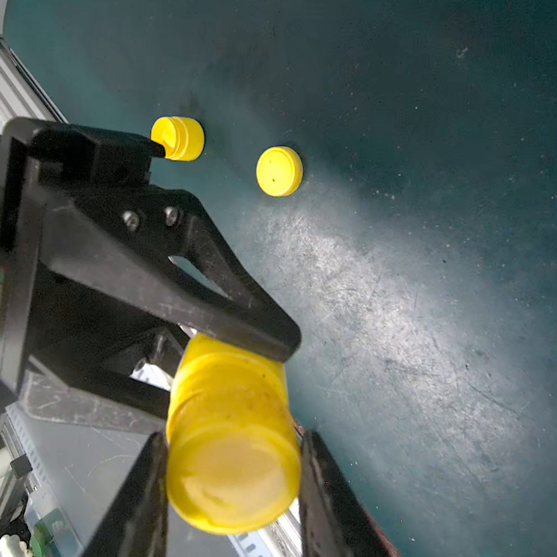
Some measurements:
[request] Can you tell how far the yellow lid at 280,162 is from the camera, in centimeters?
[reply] Maybe 26.9 centimeters.
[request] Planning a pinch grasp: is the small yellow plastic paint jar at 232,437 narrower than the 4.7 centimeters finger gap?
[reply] yes
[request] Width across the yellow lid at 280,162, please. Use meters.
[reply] Around 0.033 meters across.
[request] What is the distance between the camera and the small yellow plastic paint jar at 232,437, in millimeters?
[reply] Approximately 82 millimeters.
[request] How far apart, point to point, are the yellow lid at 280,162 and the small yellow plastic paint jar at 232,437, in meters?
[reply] I get 0.212 meters.
